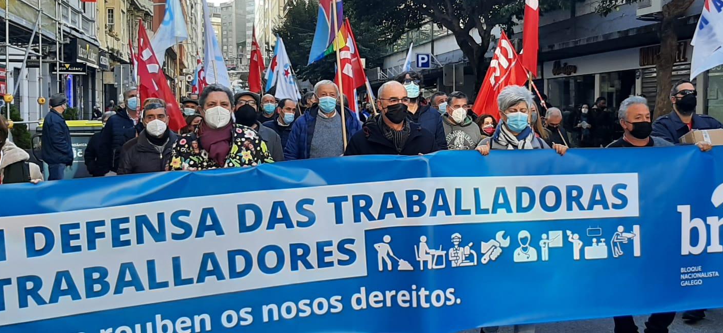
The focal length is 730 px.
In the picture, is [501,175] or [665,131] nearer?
[501,175]

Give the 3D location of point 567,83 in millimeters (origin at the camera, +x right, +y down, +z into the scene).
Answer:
(6845, -2762, 23889)

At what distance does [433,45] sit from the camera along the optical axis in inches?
1424

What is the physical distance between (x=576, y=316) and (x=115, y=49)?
41.8 metres

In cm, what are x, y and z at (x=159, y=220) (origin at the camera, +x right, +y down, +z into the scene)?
(-102, 27, 379)

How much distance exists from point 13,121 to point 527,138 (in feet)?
42.8

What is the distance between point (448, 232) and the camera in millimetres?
4112

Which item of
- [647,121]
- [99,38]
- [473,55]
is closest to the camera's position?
[647,121]

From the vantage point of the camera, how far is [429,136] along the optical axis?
4.59m

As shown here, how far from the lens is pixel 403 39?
137 ft

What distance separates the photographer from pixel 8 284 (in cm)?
358

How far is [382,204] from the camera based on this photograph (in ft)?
13.3

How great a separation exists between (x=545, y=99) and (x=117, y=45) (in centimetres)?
3282

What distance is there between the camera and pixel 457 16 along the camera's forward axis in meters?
24.7

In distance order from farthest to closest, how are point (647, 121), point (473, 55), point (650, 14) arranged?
1. point (473, 55)
2. point (650, 14)
3. point (647, 121)

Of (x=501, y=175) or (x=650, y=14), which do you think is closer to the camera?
(x=501, y=175)

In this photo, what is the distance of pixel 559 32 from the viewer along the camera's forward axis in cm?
2360

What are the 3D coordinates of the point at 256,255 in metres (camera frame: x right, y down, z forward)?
(-0.55, 0.47, 3.88)

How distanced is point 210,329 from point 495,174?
1.77 m

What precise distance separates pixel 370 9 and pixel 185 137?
2247 cm

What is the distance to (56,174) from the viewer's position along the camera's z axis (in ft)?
33.1

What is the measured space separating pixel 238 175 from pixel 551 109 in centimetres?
627
